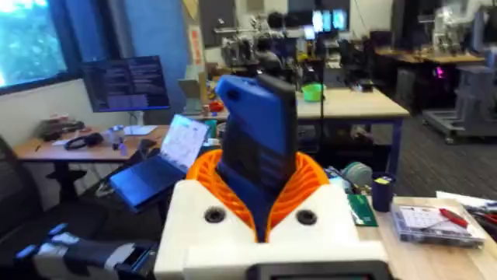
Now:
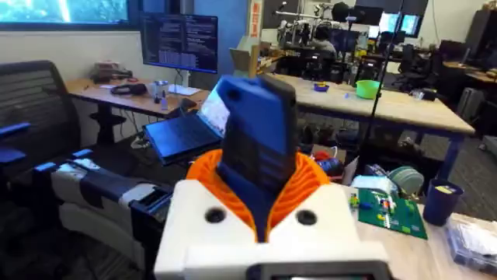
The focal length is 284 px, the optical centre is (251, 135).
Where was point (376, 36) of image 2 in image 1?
[313, 37]
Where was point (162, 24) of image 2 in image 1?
[105, 71]
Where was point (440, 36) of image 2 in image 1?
[368, 27]
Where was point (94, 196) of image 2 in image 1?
[80, 267]
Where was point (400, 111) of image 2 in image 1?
[345, 108]
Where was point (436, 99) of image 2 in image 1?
[374, 90]
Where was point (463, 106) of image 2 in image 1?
[400, 87]
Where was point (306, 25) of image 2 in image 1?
[247, 40]
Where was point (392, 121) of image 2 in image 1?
[340, 119]
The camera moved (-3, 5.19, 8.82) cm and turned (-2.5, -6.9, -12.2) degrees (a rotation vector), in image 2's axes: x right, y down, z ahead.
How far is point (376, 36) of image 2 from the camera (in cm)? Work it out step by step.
In image 1: (313, 37)
Lens distortion: small
Corrected for the turn = (313, 37) rotated by (2.5, 6.9, 12.2) degrees = (373, 39)
Disparity in x = 373 - 376 = -3 px, too small to triangulate
Depth: about 473.8 cm
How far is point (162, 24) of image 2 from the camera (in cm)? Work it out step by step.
In image 1: (105, 71)
Lens distortion: small
Corrected for the turn = (105, 71) rotated by (2.5, 6.9, 12.2) degrees = (161, 36)
Disparity in y = 36 - 24 = 12 px
Pixels from centre = 36 - 135 = -99 px
Depth = (focal length * move down - pixels from centre * move ahead) / disparity = (284 * 5.19 - (-99) * 8.82) / 12 = (1473.96 - (-873.18)) / 12 = 2347.14 / 12 = 195.6 cm
